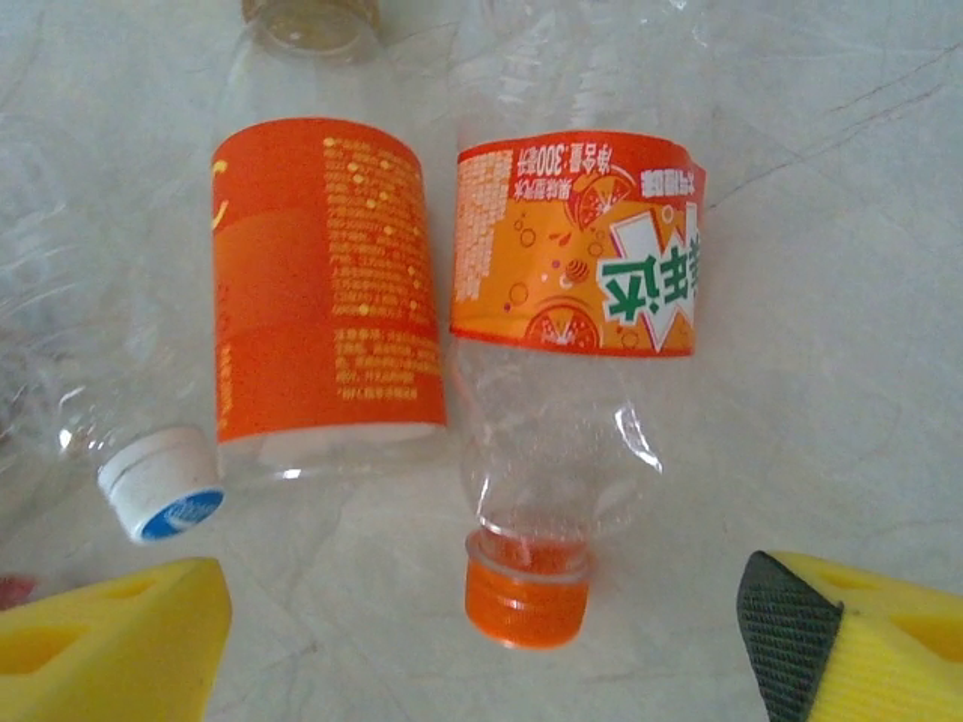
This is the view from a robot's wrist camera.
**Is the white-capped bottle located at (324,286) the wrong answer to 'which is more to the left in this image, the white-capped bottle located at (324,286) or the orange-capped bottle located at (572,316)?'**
no

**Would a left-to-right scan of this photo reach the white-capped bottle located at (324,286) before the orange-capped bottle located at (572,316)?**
yes

